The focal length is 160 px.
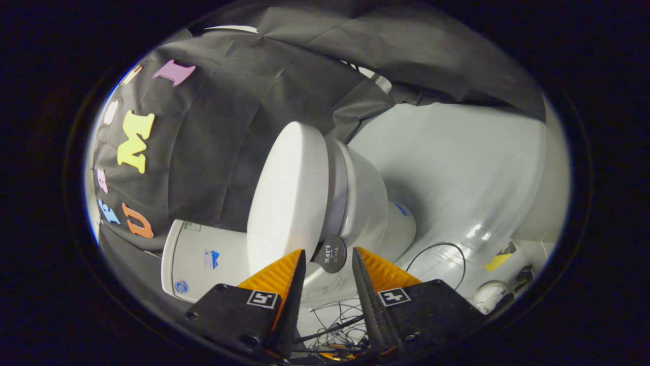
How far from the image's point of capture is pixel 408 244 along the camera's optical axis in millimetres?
418

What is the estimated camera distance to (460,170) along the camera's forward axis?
357mm

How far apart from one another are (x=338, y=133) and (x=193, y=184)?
0.896 meters

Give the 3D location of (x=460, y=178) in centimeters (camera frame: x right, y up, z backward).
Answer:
(37.3, 2.4, -35.5)

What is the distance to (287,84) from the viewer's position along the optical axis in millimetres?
607

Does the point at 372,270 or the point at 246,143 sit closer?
the point at 372,270

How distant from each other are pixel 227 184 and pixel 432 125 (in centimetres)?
105.3

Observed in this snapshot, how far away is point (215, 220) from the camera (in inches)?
33.52

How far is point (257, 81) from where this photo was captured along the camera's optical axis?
560mm

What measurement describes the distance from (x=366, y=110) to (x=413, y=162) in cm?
40.0

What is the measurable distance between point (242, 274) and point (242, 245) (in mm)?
110

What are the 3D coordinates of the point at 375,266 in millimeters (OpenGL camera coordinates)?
(35, -71, -108)

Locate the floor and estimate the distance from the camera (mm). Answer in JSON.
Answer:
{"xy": [457, 168], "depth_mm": 369}

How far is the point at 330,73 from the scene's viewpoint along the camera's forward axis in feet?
1.897

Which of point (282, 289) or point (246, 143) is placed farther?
point (246, 143)

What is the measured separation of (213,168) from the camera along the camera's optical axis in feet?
2.387

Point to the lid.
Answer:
(287, 196)

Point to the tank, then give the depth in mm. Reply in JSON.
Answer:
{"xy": [203, 259], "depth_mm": 318}

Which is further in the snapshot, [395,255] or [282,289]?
[395,255]

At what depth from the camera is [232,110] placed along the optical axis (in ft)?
2.037
